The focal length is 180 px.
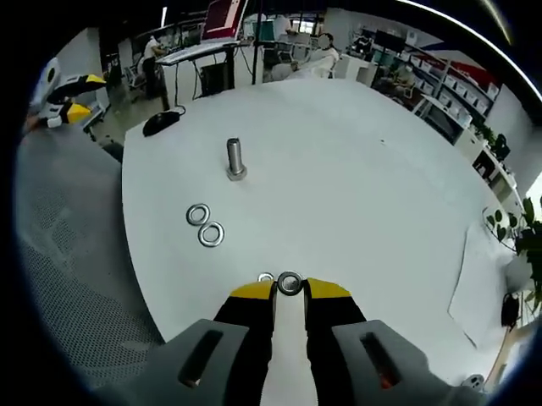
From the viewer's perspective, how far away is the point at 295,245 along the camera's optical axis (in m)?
0.221

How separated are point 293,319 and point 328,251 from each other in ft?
0.316

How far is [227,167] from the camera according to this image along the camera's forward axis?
0.956 ft

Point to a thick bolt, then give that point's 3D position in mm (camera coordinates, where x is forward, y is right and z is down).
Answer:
[235,159], at (249, -71, -61)

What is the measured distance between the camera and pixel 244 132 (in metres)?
0.360

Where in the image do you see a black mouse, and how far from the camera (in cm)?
(157,121), 34.5 cm

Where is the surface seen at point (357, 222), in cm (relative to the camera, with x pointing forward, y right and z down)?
(25.0, 11.0, 3.2)

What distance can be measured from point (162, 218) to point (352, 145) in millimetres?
401

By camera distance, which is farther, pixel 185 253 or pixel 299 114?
pixel 299 114

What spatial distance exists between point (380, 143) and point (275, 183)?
317mm

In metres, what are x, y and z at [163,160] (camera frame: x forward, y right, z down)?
(0.293, -0.240, -0.082)

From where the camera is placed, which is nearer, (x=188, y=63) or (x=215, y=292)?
(x=215, y=292)

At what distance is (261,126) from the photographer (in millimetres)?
380

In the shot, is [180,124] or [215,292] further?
[180,124]

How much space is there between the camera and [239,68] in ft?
5.623

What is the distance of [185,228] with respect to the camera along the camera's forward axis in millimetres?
217

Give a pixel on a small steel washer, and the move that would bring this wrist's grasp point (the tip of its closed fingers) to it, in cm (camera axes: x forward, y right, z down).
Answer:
(290, 282), offset (-0.9, -0.7, 0.3)

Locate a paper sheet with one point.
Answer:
[474,279]

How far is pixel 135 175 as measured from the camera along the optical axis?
26.5cm

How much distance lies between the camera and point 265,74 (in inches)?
83.52

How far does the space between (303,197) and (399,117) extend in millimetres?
637

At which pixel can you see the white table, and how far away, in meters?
(339, 169), 0.315 meters
